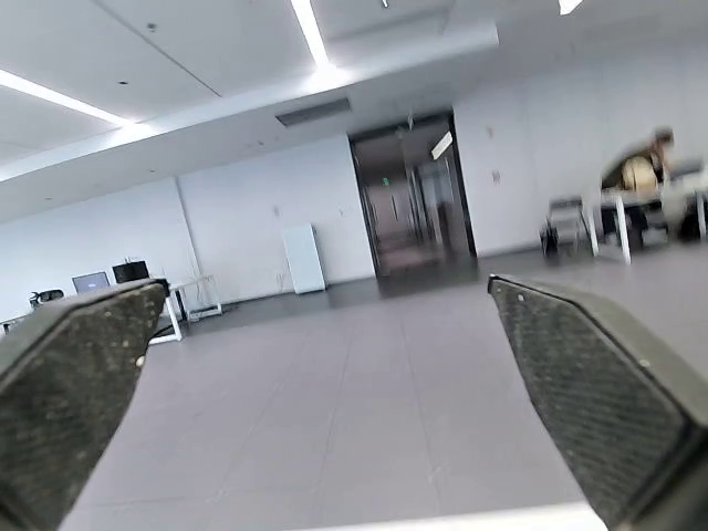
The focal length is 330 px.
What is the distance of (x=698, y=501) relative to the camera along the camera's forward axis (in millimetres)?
43

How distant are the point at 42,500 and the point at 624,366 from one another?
9.5 centimetres

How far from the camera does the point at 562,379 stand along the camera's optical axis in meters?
0.068

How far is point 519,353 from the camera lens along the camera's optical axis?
84 millimetres

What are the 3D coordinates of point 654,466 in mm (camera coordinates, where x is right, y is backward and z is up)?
(44, -47, -27)

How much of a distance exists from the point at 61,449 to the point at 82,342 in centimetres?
1.9

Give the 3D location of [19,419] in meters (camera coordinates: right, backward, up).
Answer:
(-0.049, -0.049, -0.022)

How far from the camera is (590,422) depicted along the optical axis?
61 mm

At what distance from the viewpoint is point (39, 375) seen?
0.176ft

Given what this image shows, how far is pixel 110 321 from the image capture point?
2.90 inches

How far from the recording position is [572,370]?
0.065 m

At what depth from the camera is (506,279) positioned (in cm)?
9.0

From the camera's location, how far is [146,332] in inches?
3.44

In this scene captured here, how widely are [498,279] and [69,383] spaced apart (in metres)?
0.100

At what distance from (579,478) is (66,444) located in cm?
9.5

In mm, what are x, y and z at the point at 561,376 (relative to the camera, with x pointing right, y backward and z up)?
(44, -69, -21)

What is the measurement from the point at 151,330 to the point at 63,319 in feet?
0.093
